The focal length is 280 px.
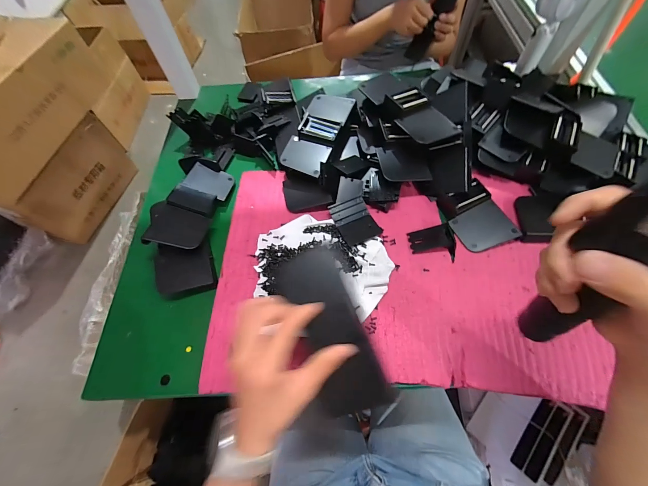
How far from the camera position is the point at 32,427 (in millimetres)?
1070

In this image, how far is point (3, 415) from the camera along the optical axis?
1.046 meters

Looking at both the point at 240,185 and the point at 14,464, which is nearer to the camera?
the point at 240,185

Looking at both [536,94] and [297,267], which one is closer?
[297,267]

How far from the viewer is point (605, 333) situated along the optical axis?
0.695 feet

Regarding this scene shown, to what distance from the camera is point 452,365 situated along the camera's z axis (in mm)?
329

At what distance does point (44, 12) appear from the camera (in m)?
1.490

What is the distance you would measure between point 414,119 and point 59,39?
1332 millimetres

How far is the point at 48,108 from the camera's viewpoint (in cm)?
101.5

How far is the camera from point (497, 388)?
312mm

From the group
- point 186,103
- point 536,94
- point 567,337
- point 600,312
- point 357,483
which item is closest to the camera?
point 600,312

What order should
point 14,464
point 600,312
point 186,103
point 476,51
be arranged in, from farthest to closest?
point 476,51 > point 14,464 > point 186,103 > point 600,312

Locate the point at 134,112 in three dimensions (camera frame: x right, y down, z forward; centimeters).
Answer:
(-118.7, -81.6, 177.7)

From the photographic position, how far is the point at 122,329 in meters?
0.376

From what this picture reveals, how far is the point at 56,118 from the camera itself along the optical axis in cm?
105.7

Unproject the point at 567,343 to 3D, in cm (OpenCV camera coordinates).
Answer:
(28.5, 11.8, 33.4)

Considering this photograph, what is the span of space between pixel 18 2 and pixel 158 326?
201.2 centimetres

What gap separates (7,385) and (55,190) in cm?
77.7

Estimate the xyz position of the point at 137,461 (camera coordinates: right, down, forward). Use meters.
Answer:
(-0.542, 0.636, 0.827)

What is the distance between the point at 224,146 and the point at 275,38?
3.646 ft

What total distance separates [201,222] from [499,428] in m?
0.982

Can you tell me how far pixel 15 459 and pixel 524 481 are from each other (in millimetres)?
1688

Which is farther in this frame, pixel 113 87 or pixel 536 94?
pixel 113 87
